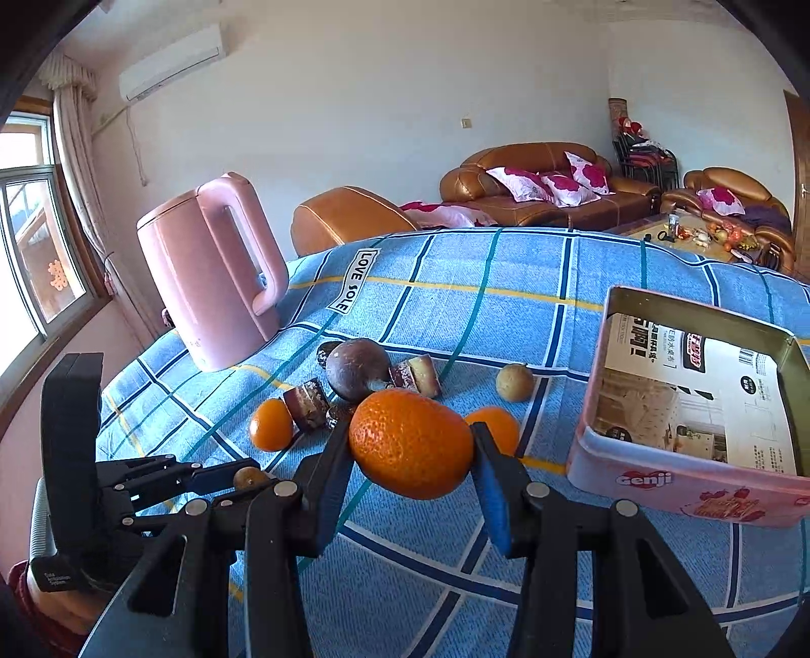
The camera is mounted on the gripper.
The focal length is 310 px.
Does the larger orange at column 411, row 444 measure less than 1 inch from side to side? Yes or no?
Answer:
No
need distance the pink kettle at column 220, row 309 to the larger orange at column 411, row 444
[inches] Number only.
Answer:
12
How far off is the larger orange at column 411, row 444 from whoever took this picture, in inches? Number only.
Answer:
4
